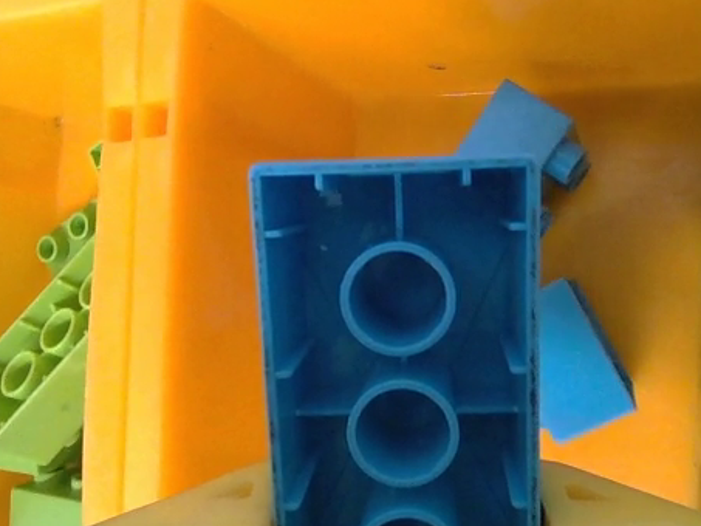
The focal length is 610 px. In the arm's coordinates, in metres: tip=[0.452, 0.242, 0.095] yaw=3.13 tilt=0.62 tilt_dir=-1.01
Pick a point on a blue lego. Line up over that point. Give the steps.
Blue lego: pixel (398, 263)
Where the gripper would land: (414, 491)
Offset right in the image ≈ 0.005 m, ignoring height (the point only appears left of the landing spot because of the viewpoint)
Offset up in the image ≈ 0.034 m
Image right, in the arm's axes = (cos(yaw), sin(yaw)) = (cos(3.13), sin(3.13)) = (-1.000, 0.012)
Image up, in the arm's axes = (-sin(yaw), cos(yaw)) = (-0.012, -1.000)
Move = offset right × image right + offset up × image up = 0.005 × (-1.000, 0.012) + 0.034 × (-0.012, -1.000) = (-0.005, -0.034) m
New position = tip + move = (0.452, 0.242) + (-0.005, -0.034) = (0.447, 0.208) m
Length of the move = √((-0.005)² + (-0.034)²) = 0.034 m
Already lined up (within 0.02 m)? 0.034 ≥ 0.02, so no
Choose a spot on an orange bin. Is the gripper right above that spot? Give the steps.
Orange bin: pixel (694, 19)
Where the gripper would land: (414, 491)
Offset right in the image ≈ 0.045 m
Offset up in the image ≈ 0.084 m
Image right, in the arm's axes = (cos(yaw), sin(yaw)) = (cos(3.13), sin(3.13)) = (-1.000, 0.012)
Image up, in the arm's axes = (-sin(yaw), cos(yaw)) = (-0.012, -1.000)
Move = offset right × image right + offset up × image up = 0.045 × (-1.000, 0.012) + 0.084 × (-0.012, -1.000) = (-0.046, -0.083) m
New position = tip + move = (0.452, 0.242) + (-0.046, -0.083) = (0.406, 0.159) m
Length of the move = √((-0.046)² + (-0.083)²) = 0.095 m
Lined up (within 0.02 m)? 0.095 ≥ 0.02, so no
